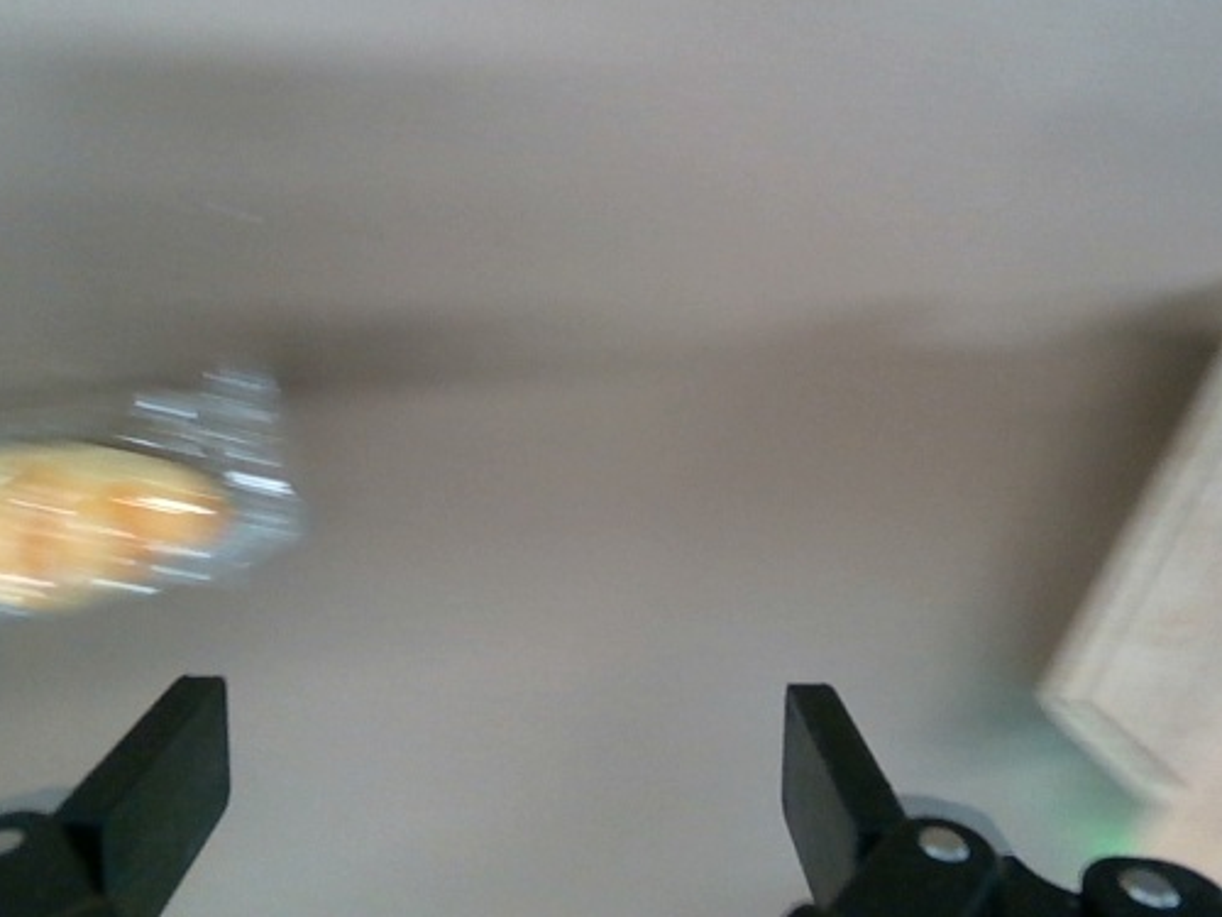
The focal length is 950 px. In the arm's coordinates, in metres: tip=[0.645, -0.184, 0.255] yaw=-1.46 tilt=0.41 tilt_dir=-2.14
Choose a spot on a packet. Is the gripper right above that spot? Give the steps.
Packet: at (25, 522)
Spot straight below the gripper: (331, 227)
Error right in the picture ≈ -0.129 m
Error up in the picture ≈ -0.095 m
Picture right, in the arm's axes = (cos(yaw), sin(yaw)) = (cos(-1.46), sin(-1.46)) = (0.111, -0.994)
Picture up, in the arm's axes = (-sin(yaw), cos(yaw)) = (0.994, 0.111)
Move = error right × picture right + error up × picture up = -0.129 × (0.111, -0.994) + (-0.095) × (0.994, 0.111) = (-0.109, 0.118) m
Goal = tip + move = (0.645, -0.184) + (-0.109, 0.118) = (0.536, -0.066) m
Distance to move = √((-0.109)² + 0.118²) = 0.161 m
Lined up (within 0.02 m)? 0.161 ≥ 0.02, so no
